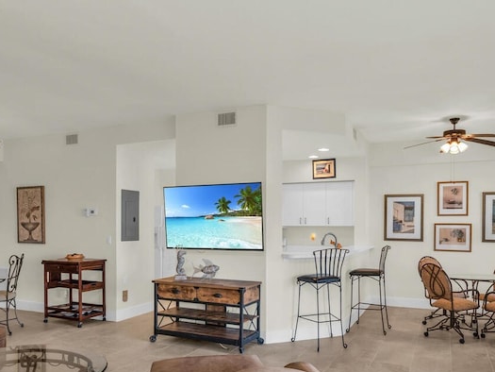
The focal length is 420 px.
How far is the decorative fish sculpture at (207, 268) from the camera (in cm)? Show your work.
Edge pixels: (194, 268), (219, 268)
True span ~ 29.4 cm
Span in pixels = 219 - 194 = 25 px
Depth = focal length * true span / span in pixels = 420 * 29.4 / 25 = 493.9 cm
